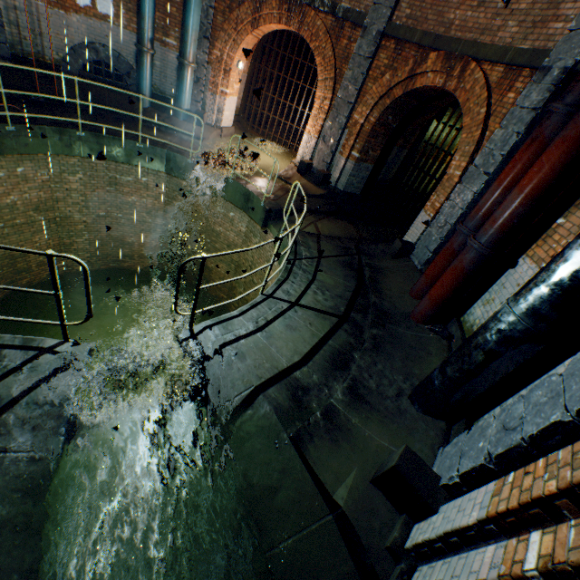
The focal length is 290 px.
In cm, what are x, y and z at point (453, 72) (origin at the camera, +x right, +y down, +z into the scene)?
(395, -524, 700)

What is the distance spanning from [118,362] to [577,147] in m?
17.1

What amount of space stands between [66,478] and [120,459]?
0.42m

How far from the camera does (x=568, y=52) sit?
15.8 feet

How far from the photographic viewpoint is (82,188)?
896 cm

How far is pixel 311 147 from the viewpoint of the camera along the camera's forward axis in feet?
34.7

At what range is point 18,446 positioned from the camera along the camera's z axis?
8.44ft

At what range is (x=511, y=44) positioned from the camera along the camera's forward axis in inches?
237

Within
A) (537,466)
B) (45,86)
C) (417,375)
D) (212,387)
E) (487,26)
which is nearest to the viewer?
(537,466)

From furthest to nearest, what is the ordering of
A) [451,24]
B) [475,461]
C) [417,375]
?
1. [451,24]
2. [417,375]
3. [475,461]

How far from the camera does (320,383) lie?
4133 mm

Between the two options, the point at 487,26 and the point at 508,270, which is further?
the point at 487,26

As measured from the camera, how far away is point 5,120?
22.3 feet

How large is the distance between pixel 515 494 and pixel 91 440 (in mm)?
3681

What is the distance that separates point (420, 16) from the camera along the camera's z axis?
7.59m

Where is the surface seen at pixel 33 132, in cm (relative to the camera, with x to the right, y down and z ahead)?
(-635, -390, 719)

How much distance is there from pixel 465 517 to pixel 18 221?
1147 cm

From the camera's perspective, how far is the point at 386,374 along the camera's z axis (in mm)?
4508

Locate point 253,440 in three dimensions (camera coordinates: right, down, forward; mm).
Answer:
(-417, 1712, 3291)

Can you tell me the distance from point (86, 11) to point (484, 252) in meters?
12.7

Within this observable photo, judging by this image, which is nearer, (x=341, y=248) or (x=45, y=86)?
(x=341, y=248)

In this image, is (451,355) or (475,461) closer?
(475,461)

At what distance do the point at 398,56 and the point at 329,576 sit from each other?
11017mm
